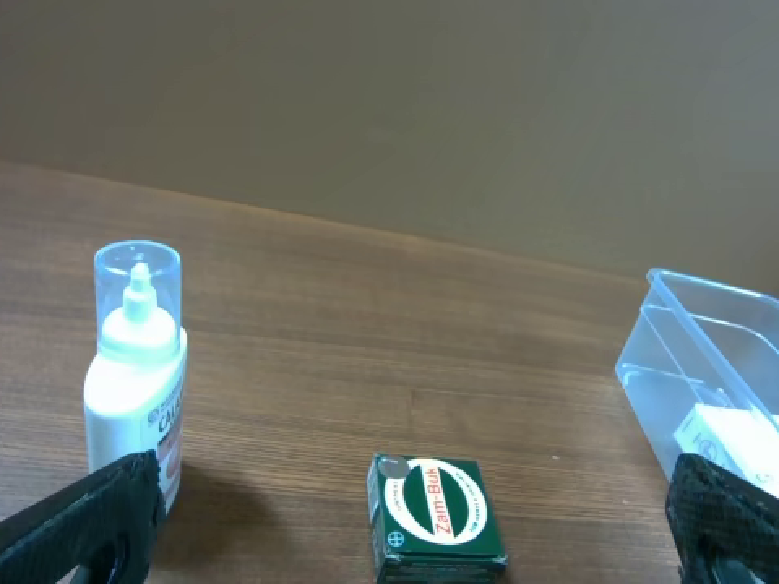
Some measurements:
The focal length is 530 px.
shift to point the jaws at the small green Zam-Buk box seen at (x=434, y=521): 0.8 centimetres to the right, 14.3 centimetres down
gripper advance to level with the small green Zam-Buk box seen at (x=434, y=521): 11.2 centimetres
